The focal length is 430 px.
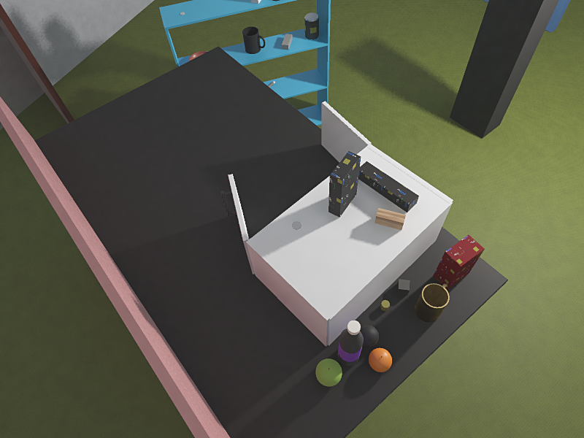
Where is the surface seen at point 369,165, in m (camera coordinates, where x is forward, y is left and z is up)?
(1.258, -0.224, 0.156)

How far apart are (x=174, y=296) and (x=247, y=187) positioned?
46.1 centimetres

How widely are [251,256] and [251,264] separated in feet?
0.235

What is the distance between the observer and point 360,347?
3.534 ft

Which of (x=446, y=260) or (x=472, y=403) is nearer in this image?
(x=446, y=260)

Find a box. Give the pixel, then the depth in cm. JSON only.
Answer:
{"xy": [387, 187], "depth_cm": 121.1}

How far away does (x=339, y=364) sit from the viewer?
1147mm

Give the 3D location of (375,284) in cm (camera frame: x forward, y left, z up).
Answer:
(116.1, -22.5, -17.6)

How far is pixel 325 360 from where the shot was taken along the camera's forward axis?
1147mm

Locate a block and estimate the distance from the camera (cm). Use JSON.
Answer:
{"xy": [403, 287], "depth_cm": 127.3}

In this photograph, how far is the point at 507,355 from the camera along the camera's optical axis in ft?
6.148

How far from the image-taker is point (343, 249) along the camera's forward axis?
1.152 metres

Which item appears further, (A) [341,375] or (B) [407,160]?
(B) [407,160]

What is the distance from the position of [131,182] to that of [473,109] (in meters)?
1.932

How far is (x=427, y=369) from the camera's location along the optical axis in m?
1.858

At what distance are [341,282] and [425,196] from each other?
1.194 feet

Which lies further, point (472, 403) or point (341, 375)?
point (472, 403)

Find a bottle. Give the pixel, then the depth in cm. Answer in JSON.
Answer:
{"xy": [350, 344], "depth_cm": 105.8}

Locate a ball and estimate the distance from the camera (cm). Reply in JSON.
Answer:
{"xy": [369, 335], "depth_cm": 117.5}

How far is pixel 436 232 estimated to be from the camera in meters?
1.320

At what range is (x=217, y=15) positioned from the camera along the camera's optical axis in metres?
1.942
